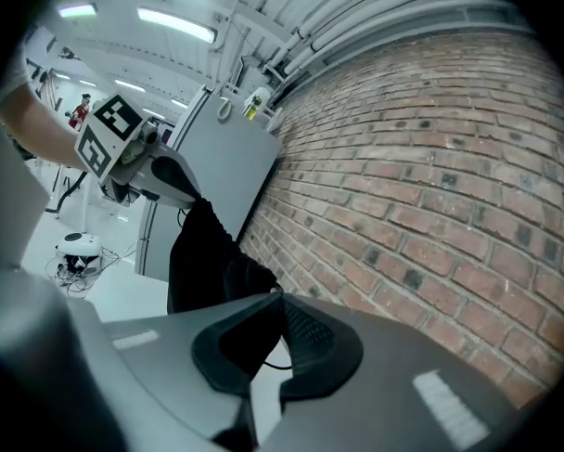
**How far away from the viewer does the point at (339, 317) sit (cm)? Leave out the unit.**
6.8

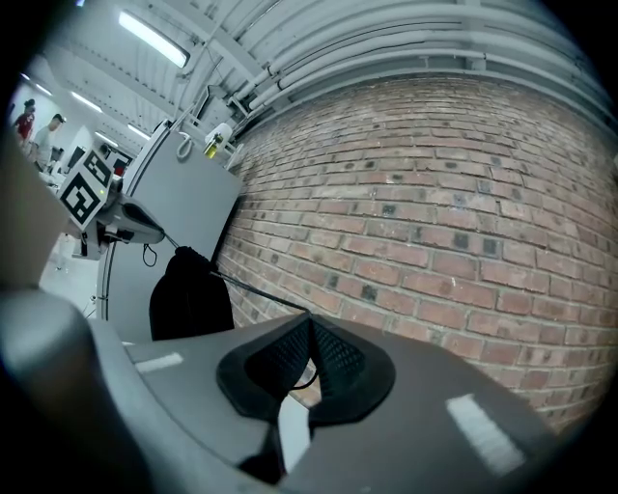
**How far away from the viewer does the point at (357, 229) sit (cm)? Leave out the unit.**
41.0

